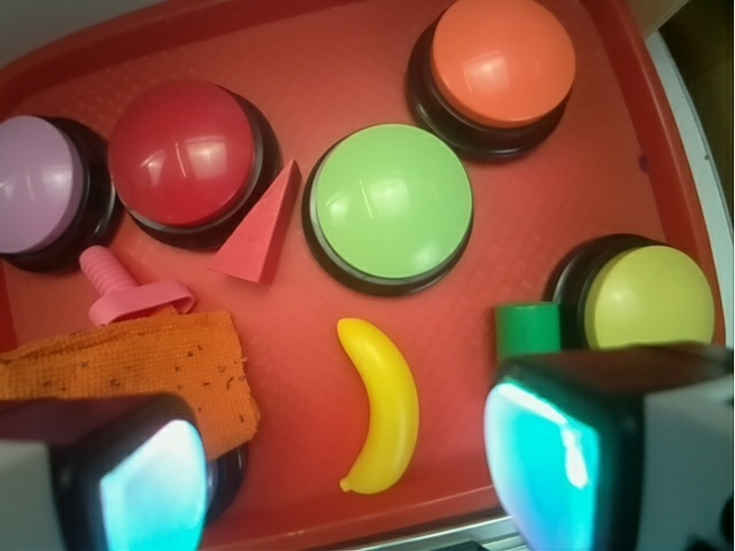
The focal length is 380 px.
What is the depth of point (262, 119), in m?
0.195
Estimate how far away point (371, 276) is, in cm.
17.7
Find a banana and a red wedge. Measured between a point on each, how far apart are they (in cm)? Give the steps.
Banana: at (384, 403), depth ≈ 19.1 cm
Red wedge: at (258, 226), depth ≈ 17.8 cm
Difference in the image plane ≈ 10.6 cm
Depth difference = 19.1 − 17.8 = 1.3 cm
Total distance = √(difference in the image plane² + depth difference²) = √(10.6² + 1.3²) = 10.7 cm
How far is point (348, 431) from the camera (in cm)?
20.3
